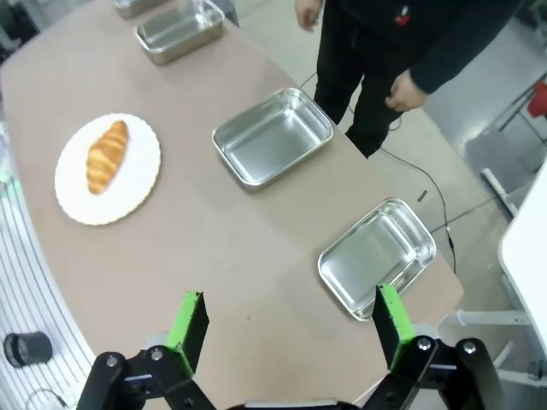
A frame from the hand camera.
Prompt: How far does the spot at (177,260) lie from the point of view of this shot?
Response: Somewhere near 48.2 cm.

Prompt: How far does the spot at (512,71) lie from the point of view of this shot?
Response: Somewhere near 193.5 cm.

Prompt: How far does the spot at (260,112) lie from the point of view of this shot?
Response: Somewhere near 53.2 cm.

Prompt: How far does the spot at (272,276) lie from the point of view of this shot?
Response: Somewhere near 48.4 cm.

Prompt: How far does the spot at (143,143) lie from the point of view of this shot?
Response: Somewhere near 52.5 cm.

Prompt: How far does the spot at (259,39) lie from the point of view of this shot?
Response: Somewhere near 178.2 cm.

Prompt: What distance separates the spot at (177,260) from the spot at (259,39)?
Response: About 175.9 cm.

